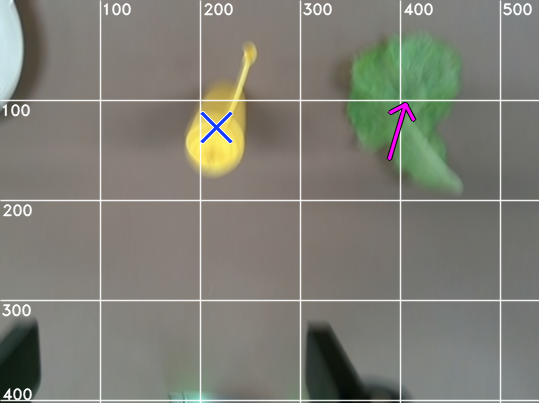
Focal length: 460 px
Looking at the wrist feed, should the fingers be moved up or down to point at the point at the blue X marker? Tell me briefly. The gripper should go up.
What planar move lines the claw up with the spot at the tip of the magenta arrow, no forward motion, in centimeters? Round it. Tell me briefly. Translate 21 cm to the right and 9 cm up.
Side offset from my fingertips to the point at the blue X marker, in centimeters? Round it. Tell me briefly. Looks like 2 cm to the right.
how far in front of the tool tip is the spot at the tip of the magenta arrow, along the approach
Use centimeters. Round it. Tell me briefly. About 30 cm, forward only.
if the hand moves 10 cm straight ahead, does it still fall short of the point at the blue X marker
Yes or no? Yes
